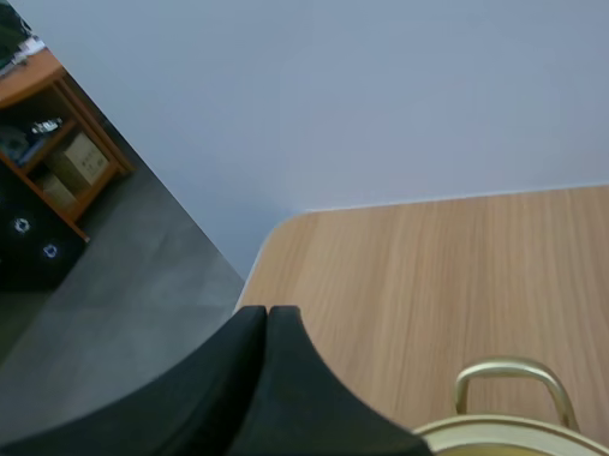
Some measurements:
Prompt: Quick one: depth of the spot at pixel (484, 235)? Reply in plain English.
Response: That's 0.395 m.

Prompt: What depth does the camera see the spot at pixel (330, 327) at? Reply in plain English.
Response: It's roughly 0.395 m from the lens.

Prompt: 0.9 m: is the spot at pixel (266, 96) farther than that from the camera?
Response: No.

